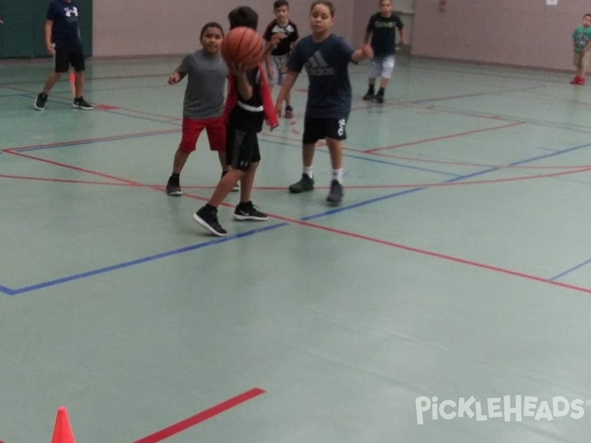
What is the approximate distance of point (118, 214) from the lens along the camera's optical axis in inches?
260

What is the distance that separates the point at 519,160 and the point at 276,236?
4417 millimetres

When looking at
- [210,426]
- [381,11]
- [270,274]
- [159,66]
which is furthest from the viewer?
[159,66]

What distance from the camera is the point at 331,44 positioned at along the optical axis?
23.6ft

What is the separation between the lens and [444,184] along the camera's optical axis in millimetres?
8273

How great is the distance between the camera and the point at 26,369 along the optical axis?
12.8 ft

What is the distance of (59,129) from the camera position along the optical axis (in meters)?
10.1

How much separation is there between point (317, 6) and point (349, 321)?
3275 millimetres

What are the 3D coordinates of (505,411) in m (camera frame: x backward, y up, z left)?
(-3.76, -0.80, -0.89)

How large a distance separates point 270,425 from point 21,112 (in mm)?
8783

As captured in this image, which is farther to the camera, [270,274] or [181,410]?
[270,274]

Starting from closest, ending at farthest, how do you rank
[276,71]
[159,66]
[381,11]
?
[276,71]
[381,11]
[159,66]

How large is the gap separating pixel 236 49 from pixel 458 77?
1415cm

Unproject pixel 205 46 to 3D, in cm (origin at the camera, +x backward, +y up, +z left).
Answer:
(-699, 138, 71)

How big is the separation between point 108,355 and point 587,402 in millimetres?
2152

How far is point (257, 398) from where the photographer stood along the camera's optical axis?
3748 millimetres

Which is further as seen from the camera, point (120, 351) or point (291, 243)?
point (291, 243)

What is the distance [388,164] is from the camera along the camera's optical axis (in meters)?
9.10

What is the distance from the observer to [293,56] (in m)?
7.48

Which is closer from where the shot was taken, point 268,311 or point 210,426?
point 210,426

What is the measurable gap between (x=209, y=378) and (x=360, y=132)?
7434 millimetres

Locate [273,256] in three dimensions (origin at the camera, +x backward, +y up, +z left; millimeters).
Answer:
(-5772, -229, 144)

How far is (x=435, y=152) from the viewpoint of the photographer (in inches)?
393
